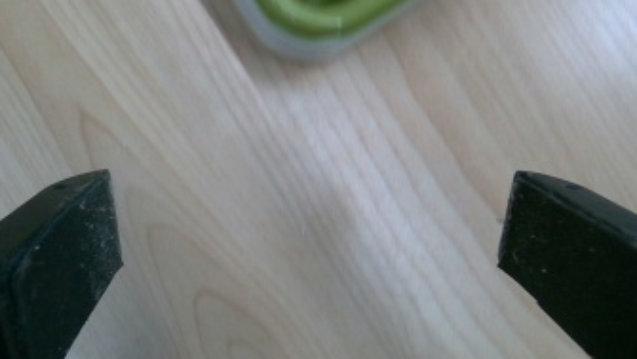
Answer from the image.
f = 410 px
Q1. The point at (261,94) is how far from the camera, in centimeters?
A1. 15.3 centimeters, roughly.

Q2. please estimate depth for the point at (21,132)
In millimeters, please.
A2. The point at (21,132) sits about 136 millimeters away.

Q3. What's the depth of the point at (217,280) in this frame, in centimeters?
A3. It's about 14.8 centimeters away.

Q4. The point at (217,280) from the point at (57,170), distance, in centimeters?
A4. Estimated: 6.9 centimeters.

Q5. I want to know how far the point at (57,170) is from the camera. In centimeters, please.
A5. I'd say 13.8 centimeters.

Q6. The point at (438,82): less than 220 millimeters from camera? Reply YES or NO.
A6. YES.

